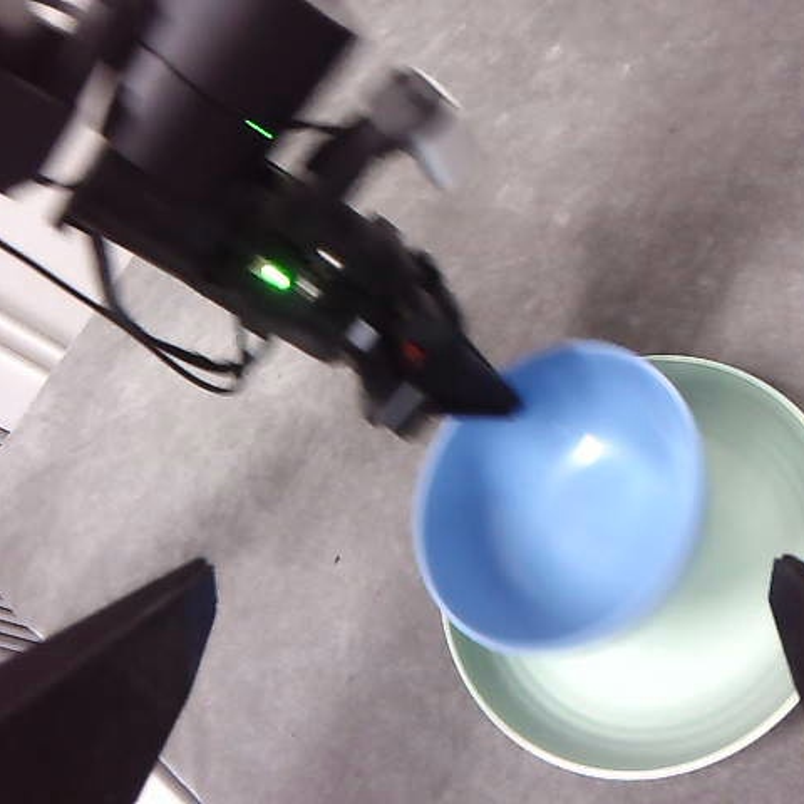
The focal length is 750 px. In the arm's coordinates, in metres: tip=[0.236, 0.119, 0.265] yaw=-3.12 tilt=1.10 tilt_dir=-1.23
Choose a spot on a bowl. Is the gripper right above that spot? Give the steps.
Bowl: at (561, 489)
Where the gripper would land: right of the image
Offset right in the image ≈ -0.079 m
Offset up in the image ≈ 0.138 m
Image right, in the arm's axes = (cos(yaw), sin(yaw)) = (cos(-3.12), sin(-3.12)) = (-1.000, -0.022)
Image up, in the arm's axes = (-sin(yaw), cos(yaw)) = (0.022, -1.000)
Move = offset right × image right + offset up × image up = -0.079 × (-1.000, -0.022) + 0.138 × (0.022, -1.000) = (0.082, -0.136) m
Goal = tip + move = (0.236, 0.119) + (0.082, -0.136) = (0.318, -0.017) m
Length of the move = √(0.082² + (-0.136)²) = 0.159 m
Lined up (within 0.02 m)? 0.159 ≥ 0.02, so no
